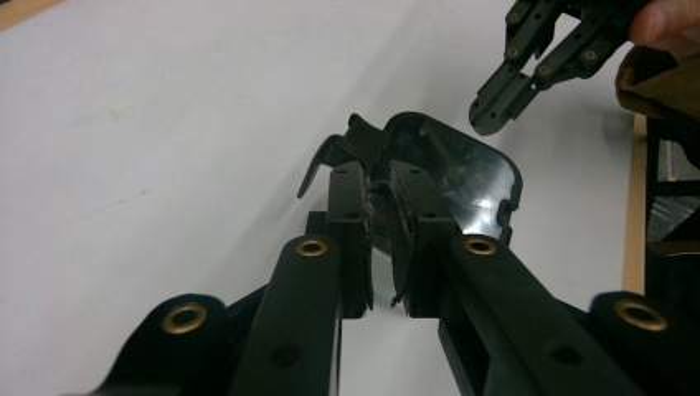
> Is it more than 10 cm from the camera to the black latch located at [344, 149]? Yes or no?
Yes
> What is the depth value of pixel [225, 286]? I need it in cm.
Approx. 20.9 cm
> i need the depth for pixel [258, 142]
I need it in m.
Approx. 0.265 m
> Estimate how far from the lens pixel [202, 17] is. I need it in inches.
Approx. 12.8 in
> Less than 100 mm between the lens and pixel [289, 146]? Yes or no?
No
